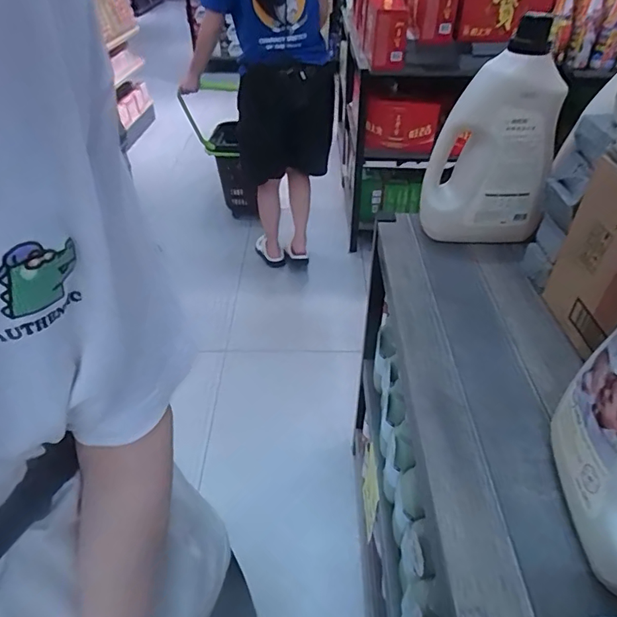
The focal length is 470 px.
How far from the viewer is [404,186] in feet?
6.695

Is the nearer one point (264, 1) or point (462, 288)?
point (462, 288)

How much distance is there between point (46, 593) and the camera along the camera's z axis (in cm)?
32.2

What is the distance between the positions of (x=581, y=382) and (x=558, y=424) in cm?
7.1

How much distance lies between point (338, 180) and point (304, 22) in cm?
112.6

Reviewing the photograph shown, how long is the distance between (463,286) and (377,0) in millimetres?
1486

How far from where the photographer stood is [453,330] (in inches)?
28.28

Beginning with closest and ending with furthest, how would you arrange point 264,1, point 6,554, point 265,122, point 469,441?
point 6,554, point 469,441, point 264,1, point 265,122

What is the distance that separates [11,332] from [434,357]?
541 millimetres

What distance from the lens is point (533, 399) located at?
60.0cm

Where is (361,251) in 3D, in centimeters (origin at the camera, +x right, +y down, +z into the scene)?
(26.4, -28.0, 231.7)

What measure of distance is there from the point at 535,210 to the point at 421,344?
12.84 inches

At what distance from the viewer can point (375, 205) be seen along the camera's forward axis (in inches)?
82.60

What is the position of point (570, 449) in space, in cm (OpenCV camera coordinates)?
(26.7, 14.3, 46.7)

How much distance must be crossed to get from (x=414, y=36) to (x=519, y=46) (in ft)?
3.743

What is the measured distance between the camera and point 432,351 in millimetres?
671

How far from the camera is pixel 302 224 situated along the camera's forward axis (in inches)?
82.47

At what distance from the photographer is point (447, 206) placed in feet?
2.751

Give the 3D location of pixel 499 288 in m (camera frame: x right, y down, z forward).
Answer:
(0.323, -0.033, 0.787)

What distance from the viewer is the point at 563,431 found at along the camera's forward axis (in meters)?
0.492

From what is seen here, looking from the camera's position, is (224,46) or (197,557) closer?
(197,557)

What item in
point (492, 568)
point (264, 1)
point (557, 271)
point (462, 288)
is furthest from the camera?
point (264, 1)

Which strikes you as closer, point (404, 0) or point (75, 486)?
point (75, 486)
